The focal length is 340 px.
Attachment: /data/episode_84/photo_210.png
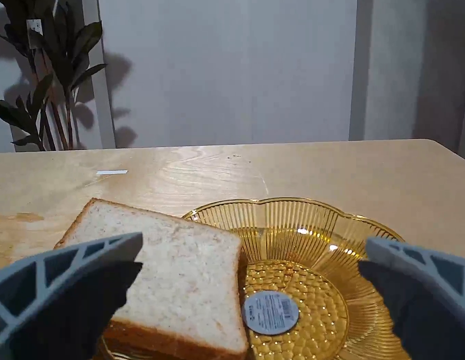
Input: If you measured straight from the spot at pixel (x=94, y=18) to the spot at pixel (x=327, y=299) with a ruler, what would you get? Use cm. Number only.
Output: 179.2
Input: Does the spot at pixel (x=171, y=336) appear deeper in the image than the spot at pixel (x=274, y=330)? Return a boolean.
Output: false
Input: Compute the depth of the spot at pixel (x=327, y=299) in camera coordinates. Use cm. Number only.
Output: 24.3
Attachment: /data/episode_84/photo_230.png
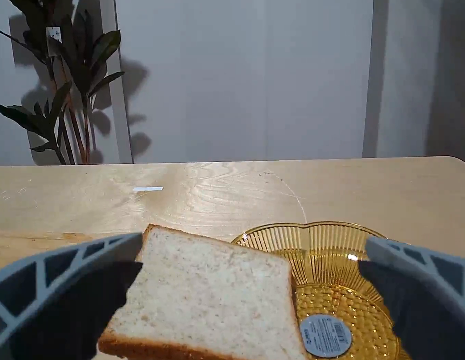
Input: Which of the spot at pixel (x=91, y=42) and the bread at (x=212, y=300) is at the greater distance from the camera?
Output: spot at pixel (x=91, y=42)
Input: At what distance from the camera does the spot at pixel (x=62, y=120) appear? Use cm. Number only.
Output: 155.4
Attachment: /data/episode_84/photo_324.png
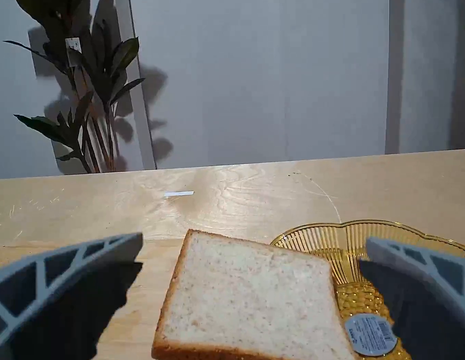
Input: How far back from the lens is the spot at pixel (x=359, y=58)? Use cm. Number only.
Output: 151.7
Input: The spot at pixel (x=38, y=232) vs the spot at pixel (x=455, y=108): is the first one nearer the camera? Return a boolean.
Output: true
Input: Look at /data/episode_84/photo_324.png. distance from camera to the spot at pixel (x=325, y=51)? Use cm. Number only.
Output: 151.9
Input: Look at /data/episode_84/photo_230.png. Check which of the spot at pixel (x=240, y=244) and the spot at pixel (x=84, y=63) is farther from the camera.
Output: spot at pixel (x=84, y=63)
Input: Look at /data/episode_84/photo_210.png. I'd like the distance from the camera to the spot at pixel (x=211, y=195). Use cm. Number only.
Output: 40.6
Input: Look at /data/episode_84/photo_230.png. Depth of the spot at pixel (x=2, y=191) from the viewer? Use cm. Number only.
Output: 50.7
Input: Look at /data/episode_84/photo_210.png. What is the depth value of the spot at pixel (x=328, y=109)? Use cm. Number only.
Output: 165.4
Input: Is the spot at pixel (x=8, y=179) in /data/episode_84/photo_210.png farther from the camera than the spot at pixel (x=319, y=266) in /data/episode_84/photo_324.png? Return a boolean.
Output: true
